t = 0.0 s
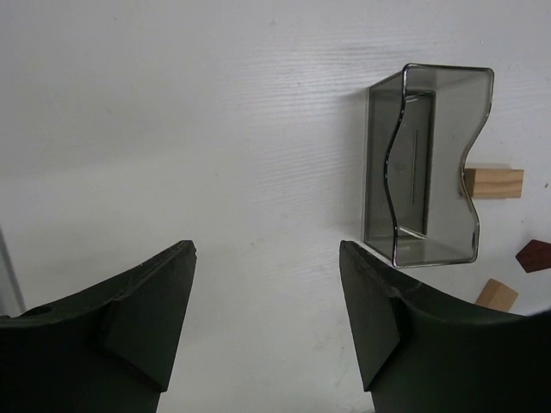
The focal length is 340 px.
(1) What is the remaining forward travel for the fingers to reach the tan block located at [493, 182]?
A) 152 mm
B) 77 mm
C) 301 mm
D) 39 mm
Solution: A) 152 mm
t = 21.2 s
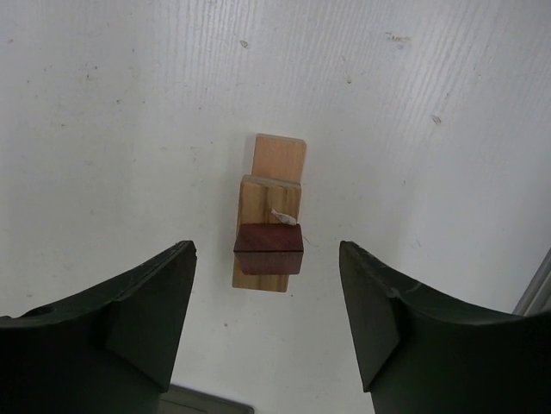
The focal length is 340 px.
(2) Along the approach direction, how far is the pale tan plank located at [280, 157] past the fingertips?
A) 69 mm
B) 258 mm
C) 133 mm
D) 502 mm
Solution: A) 69 mm
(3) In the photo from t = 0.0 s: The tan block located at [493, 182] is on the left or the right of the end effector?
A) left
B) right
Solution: B) right
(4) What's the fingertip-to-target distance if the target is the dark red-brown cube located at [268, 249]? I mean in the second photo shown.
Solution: 2 mm
